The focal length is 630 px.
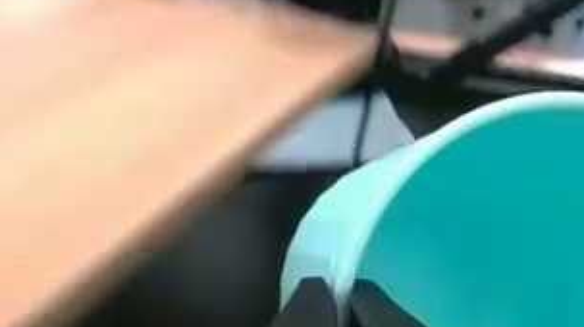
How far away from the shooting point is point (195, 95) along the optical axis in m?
0.269

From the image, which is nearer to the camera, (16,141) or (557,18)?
(16,141)

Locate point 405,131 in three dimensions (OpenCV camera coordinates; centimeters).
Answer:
(9.8, -2.7, 54.4)

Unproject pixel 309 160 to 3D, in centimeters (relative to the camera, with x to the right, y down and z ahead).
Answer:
(1.3, -0.1, 49.2)

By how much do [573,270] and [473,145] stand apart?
0.041 m

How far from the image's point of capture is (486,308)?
0.523 ft

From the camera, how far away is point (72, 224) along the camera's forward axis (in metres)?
0.188

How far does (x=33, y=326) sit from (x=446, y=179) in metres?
0.111

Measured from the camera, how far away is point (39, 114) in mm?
241

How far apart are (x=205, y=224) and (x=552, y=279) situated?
11.58 inches

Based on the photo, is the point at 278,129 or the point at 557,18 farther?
the point at 557,18

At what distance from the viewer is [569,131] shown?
0.408 ft

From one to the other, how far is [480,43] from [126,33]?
0.425 m

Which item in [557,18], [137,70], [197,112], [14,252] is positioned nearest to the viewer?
[14,252]

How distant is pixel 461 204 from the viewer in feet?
0.489

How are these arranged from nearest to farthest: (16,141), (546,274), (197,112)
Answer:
(546,274), (16,141), (197,112)

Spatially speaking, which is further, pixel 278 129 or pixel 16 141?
pixel 278 129

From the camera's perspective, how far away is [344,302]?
0.095m

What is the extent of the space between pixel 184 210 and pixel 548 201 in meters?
0.119

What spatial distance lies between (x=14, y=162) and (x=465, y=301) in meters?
0.154

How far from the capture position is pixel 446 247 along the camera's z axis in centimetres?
15.6

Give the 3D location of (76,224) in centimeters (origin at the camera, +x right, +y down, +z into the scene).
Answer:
(-6.6, 1.9, 18.9)

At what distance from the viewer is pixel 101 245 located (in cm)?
18.3
